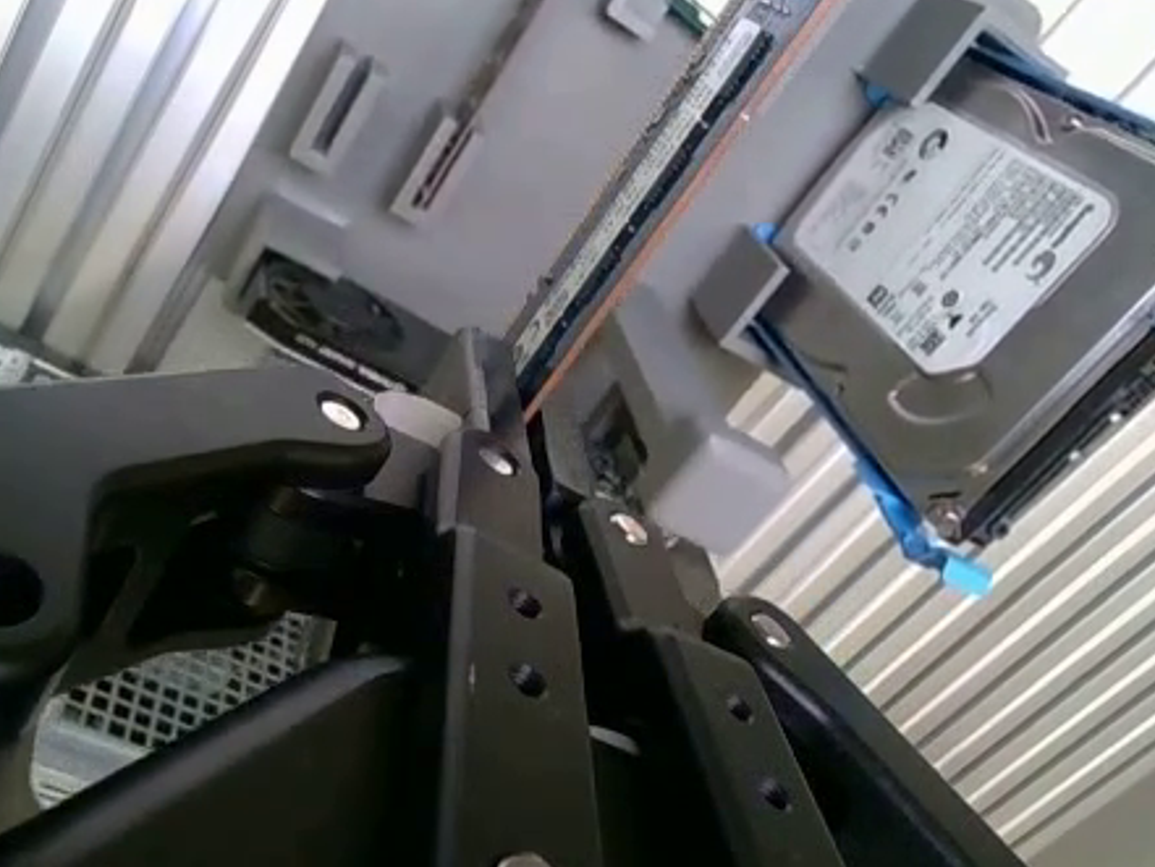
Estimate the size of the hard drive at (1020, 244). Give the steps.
Real size ≈ 10.1 cm
Endpoints: (859, 442), (1117, 126)
Size in the image = √((1117 - 859)² + (442 - 126)²) = 408 px
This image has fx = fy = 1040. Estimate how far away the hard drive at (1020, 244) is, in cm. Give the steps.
Depth = focal length × real size / size in the image = 1040 × 10.1 / 408 = 25.7 cm
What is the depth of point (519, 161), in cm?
34.8
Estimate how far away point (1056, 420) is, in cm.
24.2
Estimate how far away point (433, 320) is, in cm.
37.8
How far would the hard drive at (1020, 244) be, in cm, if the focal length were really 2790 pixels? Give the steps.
Depth = focal length × real size / size in the image = 2790 × 10.1 / 408 = 69.1 cm
